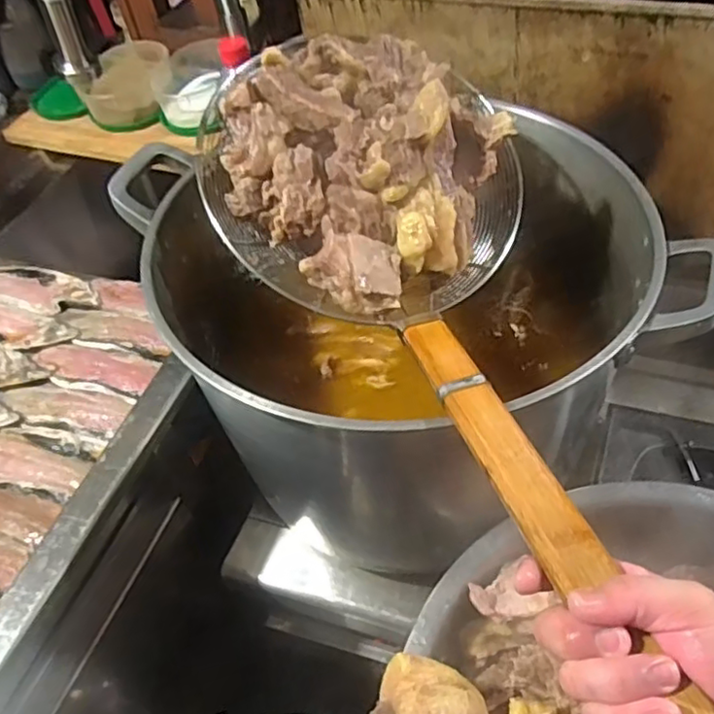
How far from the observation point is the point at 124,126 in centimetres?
123.1

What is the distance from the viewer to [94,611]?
24.93 inches

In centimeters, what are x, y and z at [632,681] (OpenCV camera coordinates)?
(11.9, 13.9, 24.8)

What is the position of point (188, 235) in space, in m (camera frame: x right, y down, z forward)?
(-0.152, -0.106, 0.644)

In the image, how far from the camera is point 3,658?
0.532 metres

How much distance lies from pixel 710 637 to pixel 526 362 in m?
0.425

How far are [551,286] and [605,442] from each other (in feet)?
0.733

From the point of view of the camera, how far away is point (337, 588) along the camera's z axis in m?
0.719

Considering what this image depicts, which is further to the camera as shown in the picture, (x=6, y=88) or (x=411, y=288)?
(x=6, y=88)

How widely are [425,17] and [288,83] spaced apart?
241mm

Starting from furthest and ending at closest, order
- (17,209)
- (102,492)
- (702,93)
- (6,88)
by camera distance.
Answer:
1. (6,88)
2. (17,209)
3. (702,93)
4. (102,492)

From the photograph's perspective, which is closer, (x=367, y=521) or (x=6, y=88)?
(x=367, y=521)

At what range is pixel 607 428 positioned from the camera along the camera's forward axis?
2.657 feet

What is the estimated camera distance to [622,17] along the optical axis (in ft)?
2.144

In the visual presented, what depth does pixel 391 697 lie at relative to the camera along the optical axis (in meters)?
0.485

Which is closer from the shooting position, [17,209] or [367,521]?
[367,521]

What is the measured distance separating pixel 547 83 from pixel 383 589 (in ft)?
1.892

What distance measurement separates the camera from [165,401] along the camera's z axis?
685mm

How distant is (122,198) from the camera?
0.636 meters

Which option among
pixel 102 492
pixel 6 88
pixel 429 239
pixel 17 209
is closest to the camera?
pixel 429 239

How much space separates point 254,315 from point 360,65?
25.2 centimetres

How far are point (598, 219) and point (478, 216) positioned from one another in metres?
0.155

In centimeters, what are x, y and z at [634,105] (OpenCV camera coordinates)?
(29.7, -25.9, 70.2)
